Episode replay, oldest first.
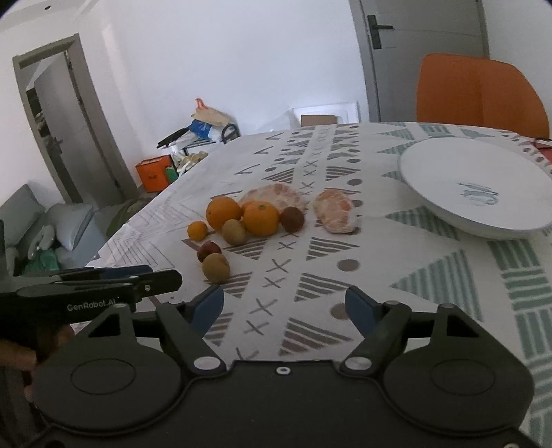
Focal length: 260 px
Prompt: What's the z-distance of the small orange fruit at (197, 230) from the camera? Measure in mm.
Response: 290

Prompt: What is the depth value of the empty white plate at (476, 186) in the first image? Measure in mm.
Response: 248

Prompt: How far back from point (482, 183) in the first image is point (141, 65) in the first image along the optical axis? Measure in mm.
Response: 1492

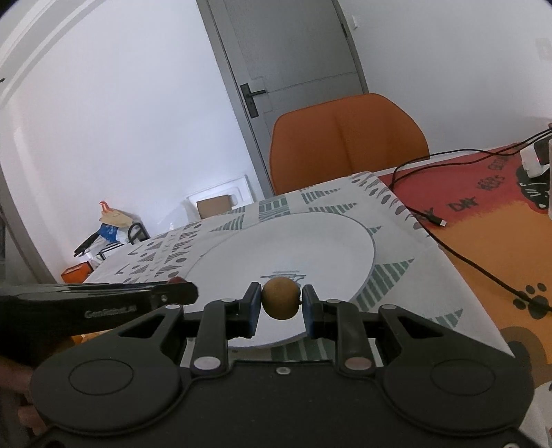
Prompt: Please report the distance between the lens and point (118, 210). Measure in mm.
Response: 1773

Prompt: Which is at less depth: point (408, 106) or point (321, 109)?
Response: point (321, 109)

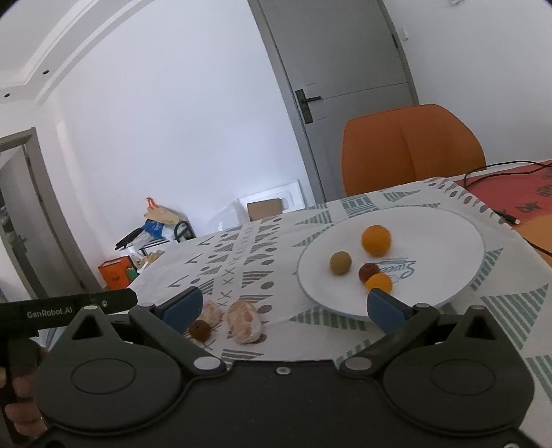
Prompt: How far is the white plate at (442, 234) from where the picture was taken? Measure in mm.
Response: 268

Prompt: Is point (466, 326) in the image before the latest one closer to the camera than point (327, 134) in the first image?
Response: Yes.

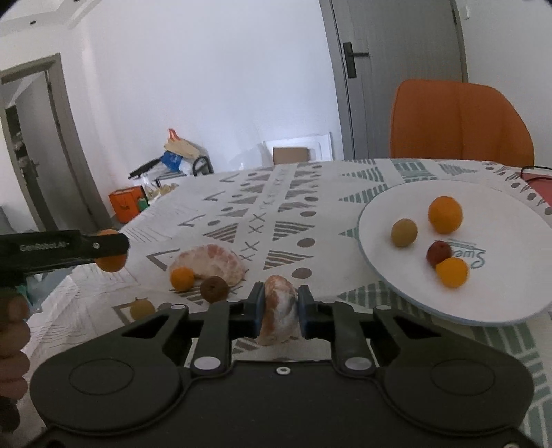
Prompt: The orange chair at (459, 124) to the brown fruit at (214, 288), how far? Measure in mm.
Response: 759

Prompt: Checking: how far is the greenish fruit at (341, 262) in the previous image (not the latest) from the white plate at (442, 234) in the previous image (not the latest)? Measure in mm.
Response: 130

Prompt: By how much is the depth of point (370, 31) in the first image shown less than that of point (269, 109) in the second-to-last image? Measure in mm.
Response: 421

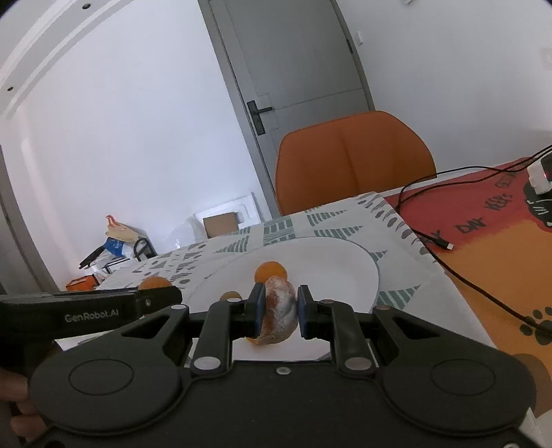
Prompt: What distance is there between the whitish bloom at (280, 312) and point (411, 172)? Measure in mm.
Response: 689

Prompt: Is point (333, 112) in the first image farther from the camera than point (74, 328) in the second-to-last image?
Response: Yes.

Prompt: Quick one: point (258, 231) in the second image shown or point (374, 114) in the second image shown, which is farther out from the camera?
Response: point (374, 114) in the second image shown

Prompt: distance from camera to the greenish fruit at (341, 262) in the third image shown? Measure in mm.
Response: 291

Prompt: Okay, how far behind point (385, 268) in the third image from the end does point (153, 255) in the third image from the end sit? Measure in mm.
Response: 1645

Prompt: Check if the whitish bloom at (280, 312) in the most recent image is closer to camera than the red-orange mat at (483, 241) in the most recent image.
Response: Yes.

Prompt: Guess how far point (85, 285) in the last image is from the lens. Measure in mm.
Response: 1864

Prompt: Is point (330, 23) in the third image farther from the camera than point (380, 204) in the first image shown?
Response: Yes.

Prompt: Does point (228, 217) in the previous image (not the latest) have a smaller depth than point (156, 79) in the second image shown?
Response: Yes.

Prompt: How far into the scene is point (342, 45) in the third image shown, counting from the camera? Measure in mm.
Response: 1346

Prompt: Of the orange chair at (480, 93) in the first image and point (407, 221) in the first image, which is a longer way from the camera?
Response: orange chair at (480, 93) in the first image

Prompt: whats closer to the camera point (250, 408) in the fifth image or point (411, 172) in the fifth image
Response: point (250, 408) in the fifth image

